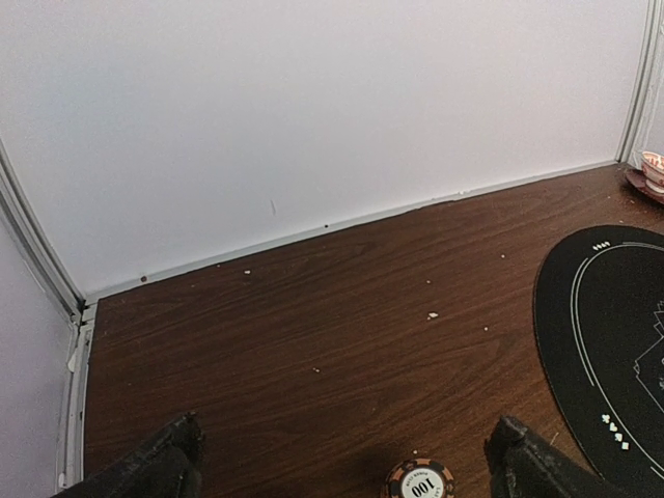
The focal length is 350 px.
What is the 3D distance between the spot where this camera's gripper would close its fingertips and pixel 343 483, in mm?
165

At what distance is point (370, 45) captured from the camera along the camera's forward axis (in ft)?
1.151

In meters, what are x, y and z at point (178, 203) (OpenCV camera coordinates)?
(-0.195, -0.067, 0.384)

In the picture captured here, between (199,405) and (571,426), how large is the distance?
31.8 centimetres

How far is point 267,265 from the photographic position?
0.408 meters

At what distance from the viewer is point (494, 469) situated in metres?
0.085

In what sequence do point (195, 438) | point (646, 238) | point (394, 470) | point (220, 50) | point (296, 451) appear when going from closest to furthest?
1. point (195, 438)
2. point (394, 470)
3. point (296, 451)
4. point (220, 50)
5. point (646, 238)

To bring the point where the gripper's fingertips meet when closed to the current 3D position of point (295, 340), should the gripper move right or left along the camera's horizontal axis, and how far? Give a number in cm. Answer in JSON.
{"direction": "left", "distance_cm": 4.5}

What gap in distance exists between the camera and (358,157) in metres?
0.437

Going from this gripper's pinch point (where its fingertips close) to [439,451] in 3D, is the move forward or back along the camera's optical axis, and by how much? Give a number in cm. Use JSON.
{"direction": "forward", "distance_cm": 13.8}

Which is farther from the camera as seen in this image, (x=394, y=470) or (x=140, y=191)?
(x=140, y=191)

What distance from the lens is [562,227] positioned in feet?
1.453

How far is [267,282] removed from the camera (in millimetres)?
385

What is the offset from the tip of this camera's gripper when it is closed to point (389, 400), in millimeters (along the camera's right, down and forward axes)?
(38, 63, 176)

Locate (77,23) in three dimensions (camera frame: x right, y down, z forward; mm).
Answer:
(-258, -230, 219)

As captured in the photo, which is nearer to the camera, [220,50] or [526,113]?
[220,50]

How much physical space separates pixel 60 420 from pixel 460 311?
1.512ft

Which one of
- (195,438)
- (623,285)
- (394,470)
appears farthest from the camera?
(623,285)

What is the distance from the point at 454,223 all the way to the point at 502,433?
1.320 feet

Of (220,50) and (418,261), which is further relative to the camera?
(418,261)

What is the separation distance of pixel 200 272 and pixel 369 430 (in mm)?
272

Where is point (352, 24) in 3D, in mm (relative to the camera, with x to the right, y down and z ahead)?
(12, -261, 329)

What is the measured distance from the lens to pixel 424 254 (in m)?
0.410

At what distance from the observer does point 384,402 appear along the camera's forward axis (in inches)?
10.59

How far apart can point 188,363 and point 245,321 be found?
0.240ft

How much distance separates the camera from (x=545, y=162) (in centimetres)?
57.4

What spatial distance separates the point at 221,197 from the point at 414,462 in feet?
1.145
